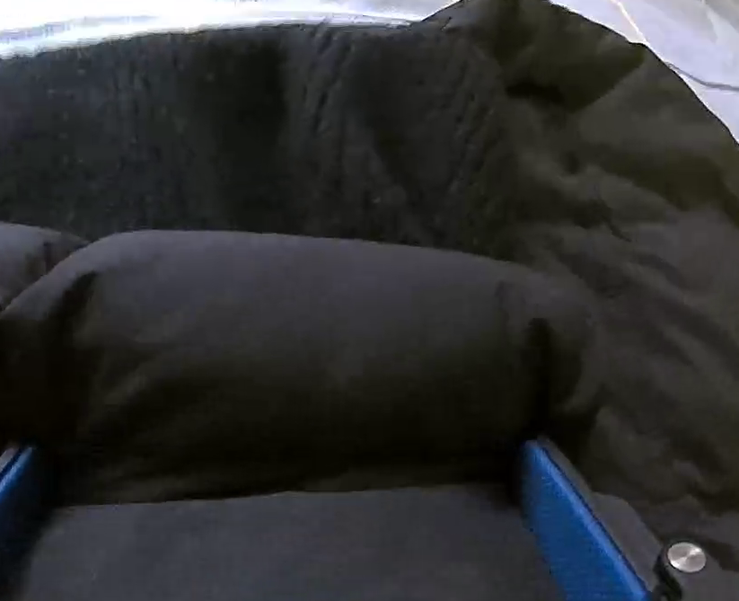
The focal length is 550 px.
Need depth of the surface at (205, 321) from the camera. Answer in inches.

3.8 inches.

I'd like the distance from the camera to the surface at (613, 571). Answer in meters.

0.076 meters.

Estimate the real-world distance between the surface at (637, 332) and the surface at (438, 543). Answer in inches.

4.1 inches.

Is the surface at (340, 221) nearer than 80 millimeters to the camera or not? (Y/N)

N.

